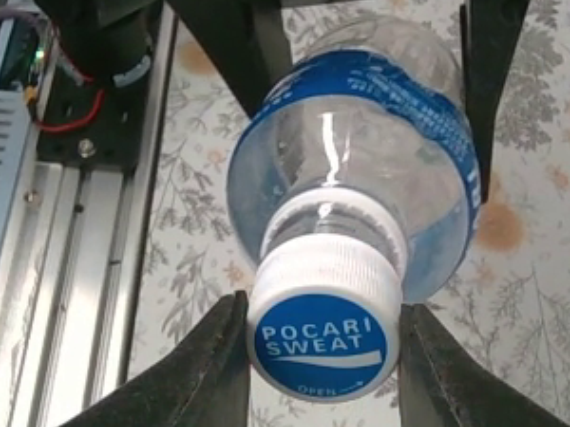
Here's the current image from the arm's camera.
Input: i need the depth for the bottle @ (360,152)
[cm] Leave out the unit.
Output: 16.5
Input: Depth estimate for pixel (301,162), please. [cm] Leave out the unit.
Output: 16.7
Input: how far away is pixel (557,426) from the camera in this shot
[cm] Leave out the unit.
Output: 8.4
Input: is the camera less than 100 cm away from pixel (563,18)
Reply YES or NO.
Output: YES.
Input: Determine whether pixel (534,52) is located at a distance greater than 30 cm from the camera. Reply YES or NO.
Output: YES.
